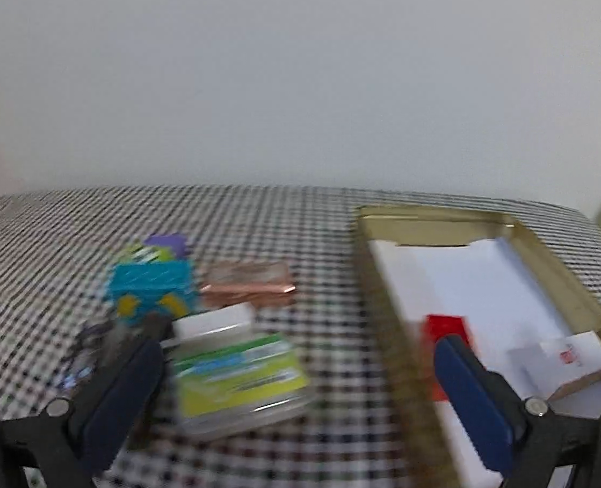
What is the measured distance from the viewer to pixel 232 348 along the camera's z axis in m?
0.19

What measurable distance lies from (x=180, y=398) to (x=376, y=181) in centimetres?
38.8

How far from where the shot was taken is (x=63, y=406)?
60 millimetres

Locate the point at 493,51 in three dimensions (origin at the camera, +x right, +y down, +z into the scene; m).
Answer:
(0.267, -0.262, 0.342)

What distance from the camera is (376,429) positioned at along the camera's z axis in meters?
0.17

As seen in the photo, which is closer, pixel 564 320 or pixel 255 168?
pixel 564 320

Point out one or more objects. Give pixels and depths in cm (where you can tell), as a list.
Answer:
- red seal (569,358): 16.2 cm
- small white block (212,322): 19.2 cm
- checkered tablecloth (285,478): 14.4 cm
- teal box (150,288): 20.8 cm
- pinkish transparent case (247,284)
- red brick (445,328)

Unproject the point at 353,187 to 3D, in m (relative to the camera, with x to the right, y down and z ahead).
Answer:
(0.076, -0.081, 0.464)

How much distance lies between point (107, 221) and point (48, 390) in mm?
242

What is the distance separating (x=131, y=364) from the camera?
8.4 cm

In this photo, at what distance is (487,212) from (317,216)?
19.6 cm

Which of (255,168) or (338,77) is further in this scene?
(255,168)

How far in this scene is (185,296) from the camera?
0.705ft

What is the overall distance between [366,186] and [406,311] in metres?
0.26

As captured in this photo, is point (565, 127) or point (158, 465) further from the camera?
point (565, 127)

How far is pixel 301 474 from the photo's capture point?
5.76 inches

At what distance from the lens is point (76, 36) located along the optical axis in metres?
0.32

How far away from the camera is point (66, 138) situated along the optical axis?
39.9 centimetres
